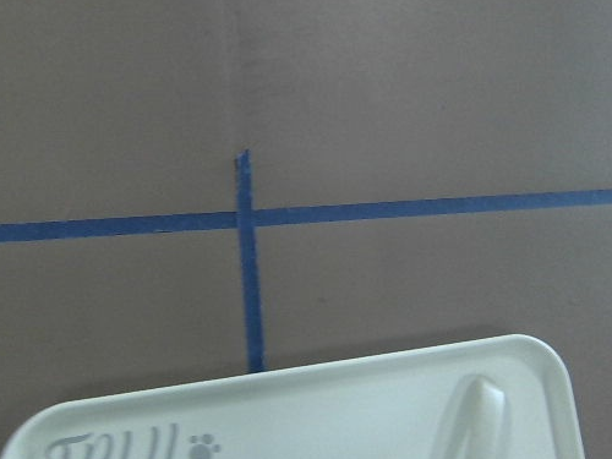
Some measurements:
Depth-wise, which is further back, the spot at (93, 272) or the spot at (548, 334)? In this photo, of the spot at (93, 272) and the spot at (548, 334), the more distant one is the spot at (548, 334).
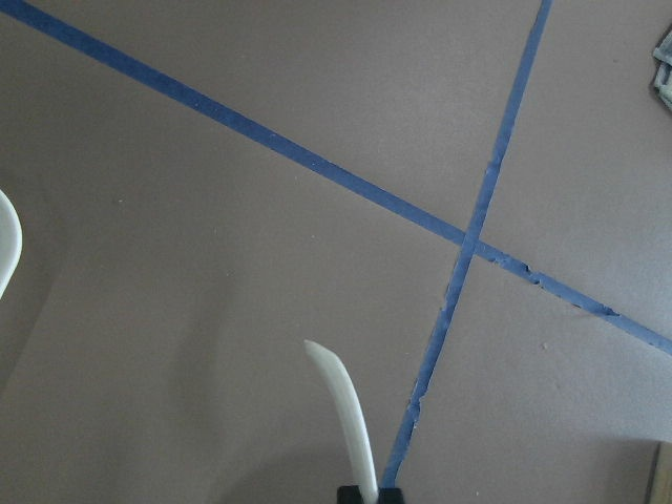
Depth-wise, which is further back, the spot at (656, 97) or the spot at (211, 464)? In this photo, of the spot at (656, 97) and the spot at (211, 464), the more distant one is the spot at (656, 97).
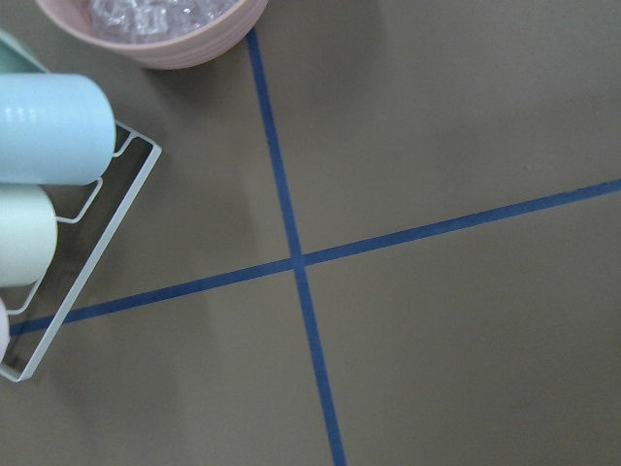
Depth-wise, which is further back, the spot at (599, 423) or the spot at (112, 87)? In this photo, of the spot at (599, 423) and the spot at (112, 87), the more distant one is the spot at (112, 87).
